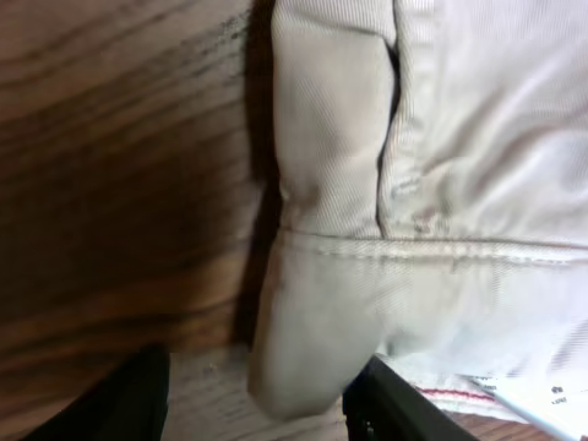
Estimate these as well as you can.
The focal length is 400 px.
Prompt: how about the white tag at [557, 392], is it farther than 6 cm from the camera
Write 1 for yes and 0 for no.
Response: 1

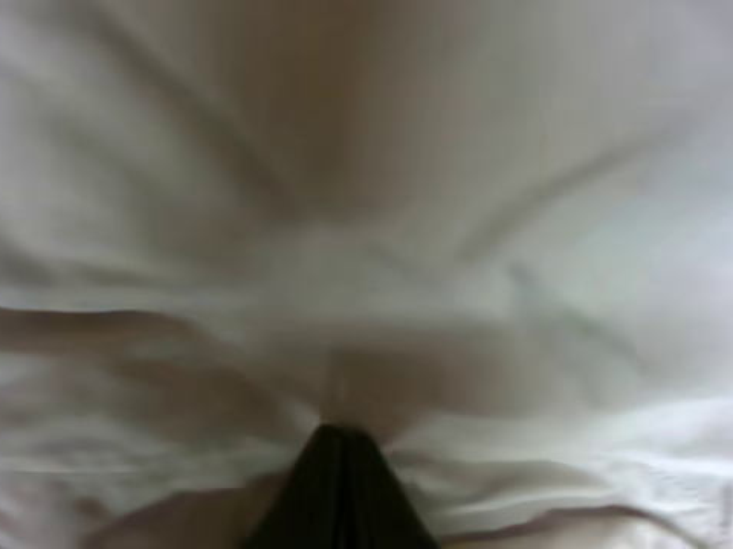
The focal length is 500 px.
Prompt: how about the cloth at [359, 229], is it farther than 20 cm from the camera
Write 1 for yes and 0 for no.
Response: 0

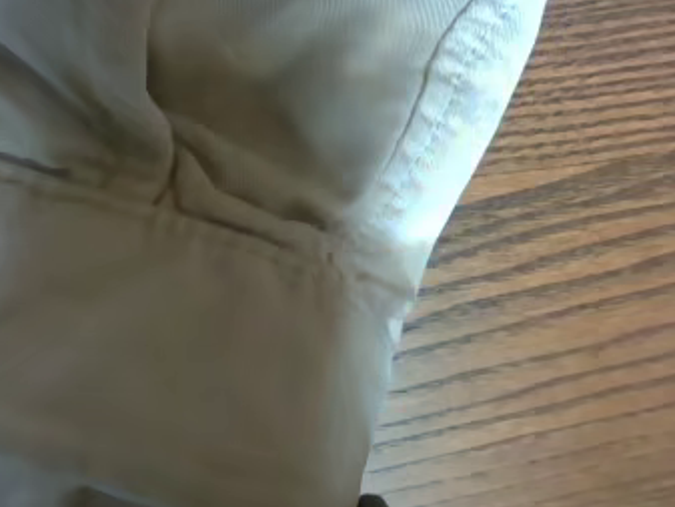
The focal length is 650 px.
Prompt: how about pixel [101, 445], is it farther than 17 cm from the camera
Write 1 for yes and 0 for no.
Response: 0

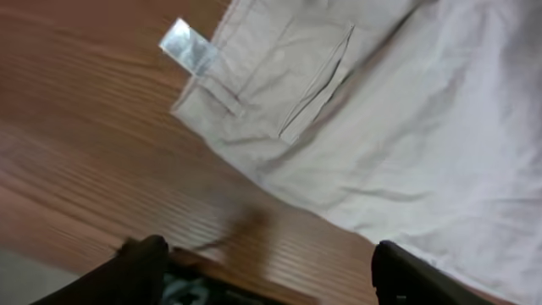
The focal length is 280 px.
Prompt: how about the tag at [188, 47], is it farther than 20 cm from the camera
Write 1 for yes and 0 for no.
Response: 1

